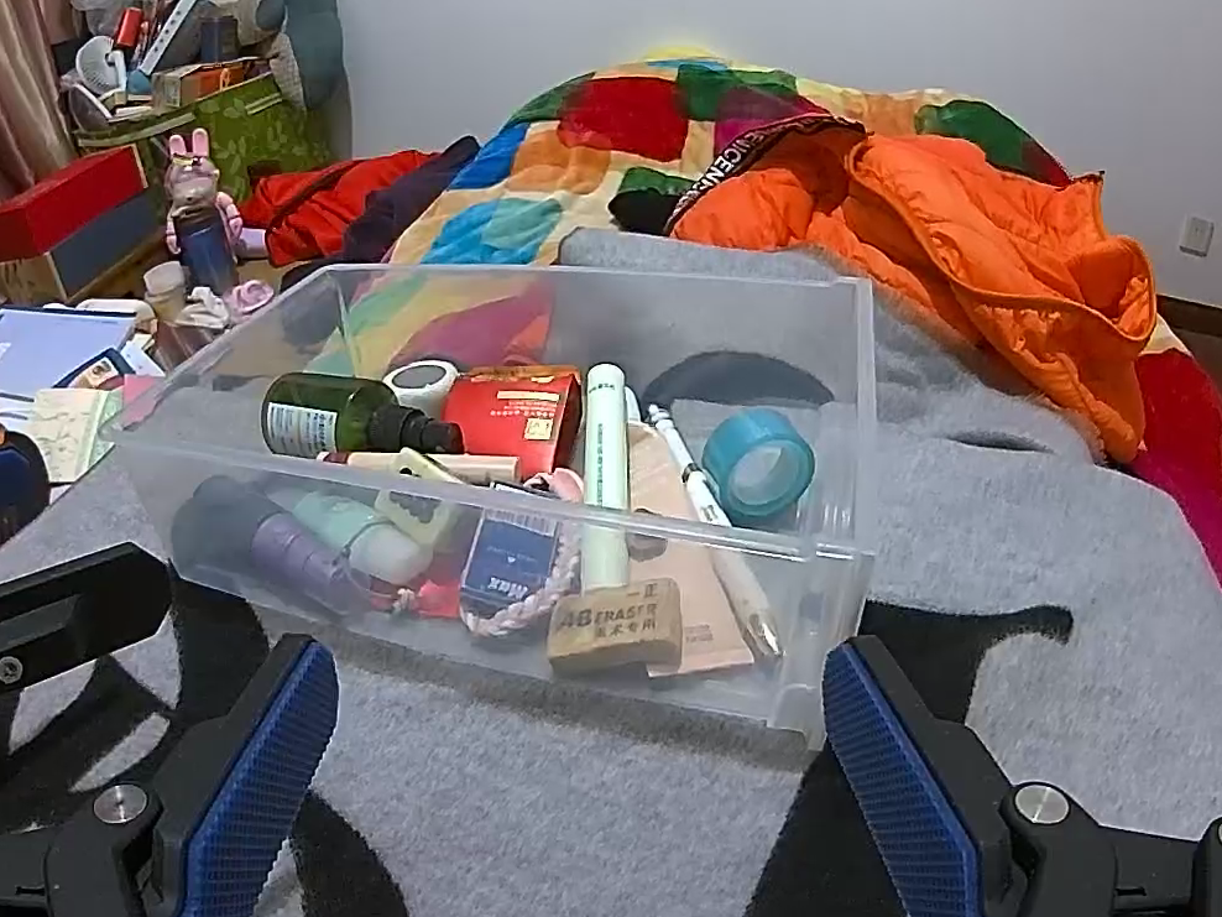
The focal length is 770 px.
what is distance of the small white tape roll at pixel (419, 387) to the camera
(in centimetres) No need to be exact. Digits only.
34

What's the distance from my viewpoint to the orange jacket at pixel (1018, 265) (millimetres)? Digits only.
452

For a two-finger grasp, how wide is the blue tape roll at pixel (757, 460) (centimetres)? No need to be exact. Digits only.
4

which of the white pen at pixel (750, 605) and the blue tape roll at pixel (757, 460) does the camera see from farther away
blue tape roll

